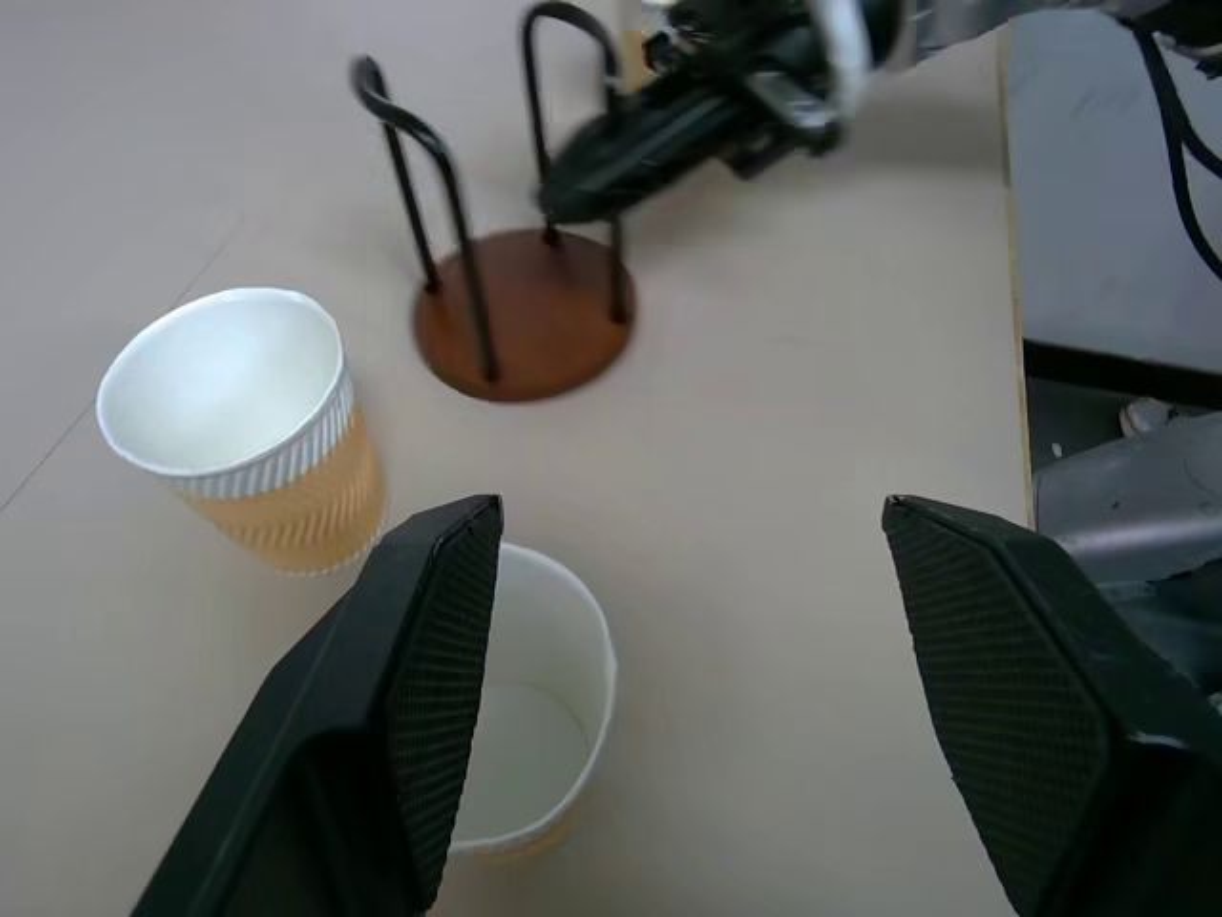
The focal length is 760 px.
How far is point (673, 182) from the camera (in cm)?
28.2
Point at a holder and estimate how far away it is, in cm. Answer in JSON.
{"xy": [554, 325], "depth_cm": 34.5}
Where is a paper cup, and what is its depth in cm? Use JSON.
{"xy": [226, 400], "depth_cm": 25.7}
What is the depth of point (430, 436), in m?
0.32
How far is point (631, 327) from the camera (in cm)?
34.7
